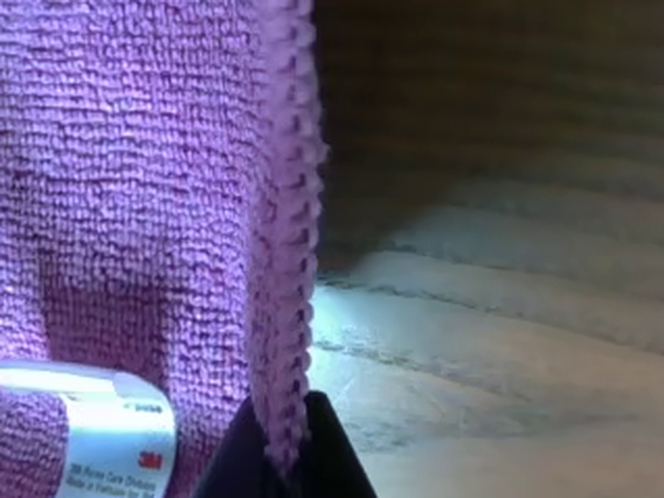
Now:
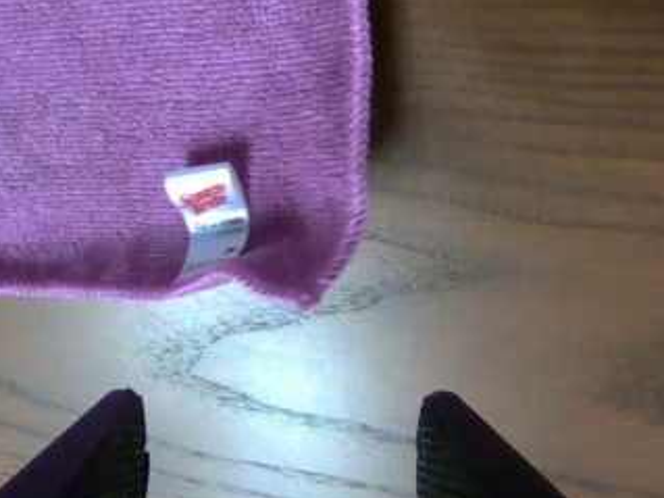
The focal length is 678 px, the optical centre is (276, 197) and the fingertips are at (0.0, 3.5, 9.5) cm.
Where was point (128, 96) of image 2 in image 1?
out of view
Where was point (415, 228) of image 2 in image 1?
[469, 353]
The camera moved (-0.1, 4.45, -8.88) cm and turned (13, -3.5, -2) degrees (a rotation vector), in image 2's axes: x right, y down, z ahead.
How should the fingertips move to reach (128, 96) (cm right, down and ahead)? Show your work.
In image 1: out of view, so can't triangulate
Depth by eye ≈ 20.0 cm
Right of the camera = (x - centre x) * depth / focal length = (128 - 276) * 20.0 / 678 = -4.4 cm
Down from the camera = (y - centre y) * depth / focal length = (96 - 197) * 20.0 / 678 = -3.0 cm
From the fingertips = (right, down, depth) - fingertips = (-4.4, -3.0, 20.0) - (0.0, 3.5, 9.5) = (-4.4, -6.5, 10.5) cm
Would closing now pinch that exact spot? no
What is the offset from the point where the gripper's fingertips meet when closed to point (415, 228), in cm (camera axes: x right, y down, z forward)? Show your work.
In image 1: (469, 353)
Lens distortion: small
Without the rotation = (469, 353) rotated by (-13, 3.5, 2) degrees = (525, 541)
Shift in y = 541 - 228 = 313 px
Pixels from centre = 541 - 197 = 344 px
Depth = (focal length * move down - pixels from centre * move ahead) / shift = (678 * 4.45 - 344 * (-8.88)) / 313 = (3017.1 - (-3054.72)) / 313 = 6071.82 / 313 = 19.4 cm
Right of the camera = (x - centre x) * depth / focal length = (415 - 276) * 19.4 / 678 = 4.0 cm
Down from the camera = (y - centre y) * depth / focal length = (228 - 197) * 19.4 / 678 = 0.9 cm
From the fingertips = (right, down, depth) - fingertips = (4.0, 0.9, 19.4) - (0.0, 3.5, 9.5) = (4.0, -2.6, 9.9) cm
Would closing now pinch that exact spot? no
